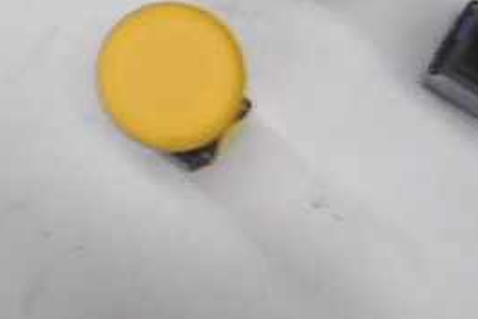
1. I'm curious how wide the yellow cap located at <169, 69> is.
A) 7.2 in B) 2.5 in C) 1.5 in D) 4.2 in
C
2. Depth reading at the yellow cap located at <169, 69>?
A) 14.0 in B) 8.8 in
B
